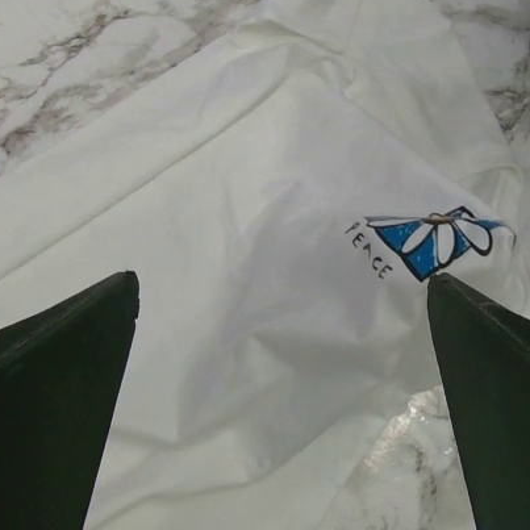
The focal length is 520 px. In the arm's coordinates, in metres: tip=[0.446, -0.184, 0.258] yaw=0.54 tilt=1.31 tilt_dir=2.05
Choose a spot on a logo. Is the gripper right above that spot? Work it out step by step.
Logo: pixel (438, 241)
Where the gripper would land: (219, 375)
Error right in the image ≈ 0.099 m
Error up in the image ≈ 0.057 m
Image right, in the arm's axes = (cos(yaw), sin(yaw)) = (cos(0.54), sin(0.54)) = (0.858, 0.514)
Image up, in the arm's axes = (-sin(yaw), cos(yaw)) = (-0.514, 0.858)
Move = error right × image right + error up × image up = 0.099 × (0.858, 0.514) + 0.057 × (-0.514, 0.858) = (0.056, 0.100) m
Goal = tip + move = (0.446, -0.184) + (0.056, 0.100) = (0.502, -0.084) m
Length of the move = √(0.056² + 0.100²) = 0.115 m
Lined up (within 0.02 m)? 0.115 ≥ 0.02, so no
